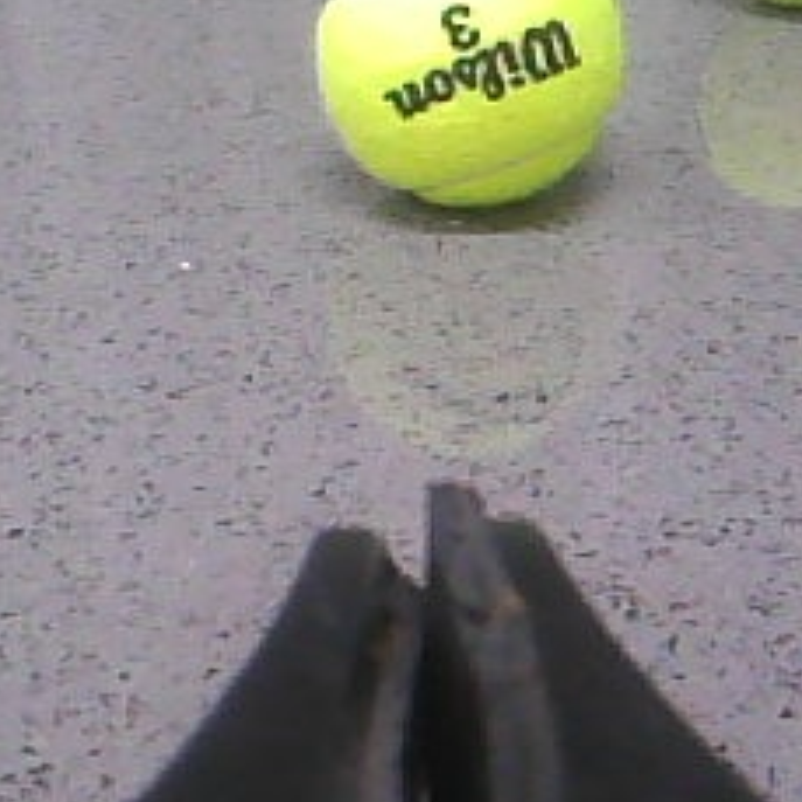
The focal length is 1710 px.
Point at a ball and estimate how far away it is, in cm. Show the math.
Location: (471, 26)
Edges: (316, 50), (621, 50)
Size in pixels = 621 - 316 = 305 px
Physical size ~ 6.6 cm
Distance from the camera = focal length * physical size / size in pixels = 1710 * 6.6 / 305 = 37.0 cm
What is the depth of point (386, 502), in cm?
28.0
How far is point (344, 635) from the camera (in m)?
0.100
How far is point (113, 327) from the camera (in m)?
0.341
